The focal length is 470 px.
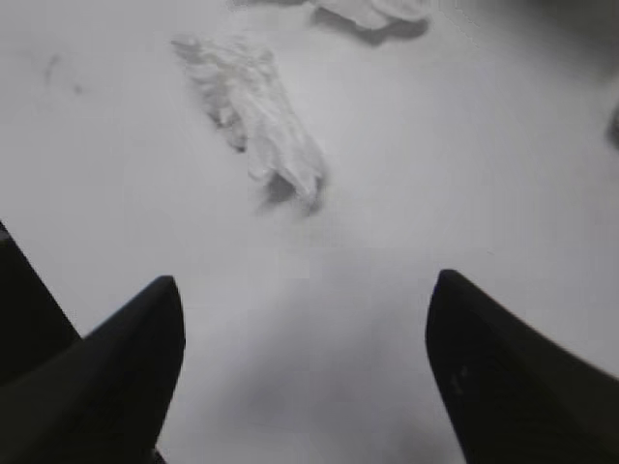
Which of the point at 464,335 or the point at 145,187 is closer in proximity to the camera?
the point at 464,335

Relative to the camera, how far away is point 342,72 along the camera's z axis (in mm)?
243

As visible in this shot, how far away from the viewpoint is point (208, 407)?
241mm

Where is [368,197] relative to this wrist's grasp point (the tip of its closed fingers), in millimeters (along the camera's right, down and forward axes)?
(30, -34, 118)

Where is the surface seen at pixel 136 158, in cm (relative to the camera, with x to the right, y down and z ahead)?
(-9.3, -3.0, 25.3)

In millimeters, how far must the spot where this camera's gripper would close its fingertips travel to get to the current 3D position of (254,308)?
127

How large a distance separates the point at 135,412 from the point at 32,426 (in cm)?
3.1

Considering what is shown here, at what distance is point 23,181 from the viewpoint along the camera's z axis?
0.260 meters

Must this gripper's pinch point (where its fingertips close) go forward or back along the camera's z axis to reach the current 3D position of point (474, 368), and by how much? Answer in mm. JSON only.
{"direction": "back", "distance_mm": 26}

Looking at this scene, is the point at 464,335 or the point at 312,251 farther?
the point at 312,251

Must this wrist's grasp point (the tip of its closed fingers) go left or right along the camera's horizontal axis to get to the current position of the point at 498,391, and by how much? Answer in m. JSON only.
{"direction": "right", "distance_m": 0.034}

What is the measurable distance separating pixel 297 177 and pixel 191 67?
8.1 cm

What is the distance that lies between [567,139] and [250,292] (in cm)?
17.3

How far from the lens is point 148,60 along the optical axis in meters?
0.254

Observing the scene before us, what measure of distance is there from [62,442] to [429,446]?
210 mm

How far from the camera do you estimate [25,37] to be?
262 mm

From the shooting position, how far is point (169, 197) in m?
0.249

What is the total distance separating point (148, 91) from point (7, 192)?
0.096 meters

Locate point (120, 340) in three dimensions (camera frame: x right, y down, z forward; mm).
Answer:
(-35, 23, 87)

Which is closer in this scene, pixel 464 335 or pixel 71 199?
pixel 464 335

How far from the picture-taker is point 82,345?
3.37 inches

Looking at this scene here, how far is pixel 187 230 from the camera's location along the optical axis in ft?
0.811

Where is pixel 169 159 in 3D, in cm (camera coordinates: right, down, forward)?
(-7.5, -2.9, 25.1)

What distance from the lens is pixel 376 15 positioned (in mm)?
238

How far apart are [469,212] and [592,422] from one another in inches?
7.08
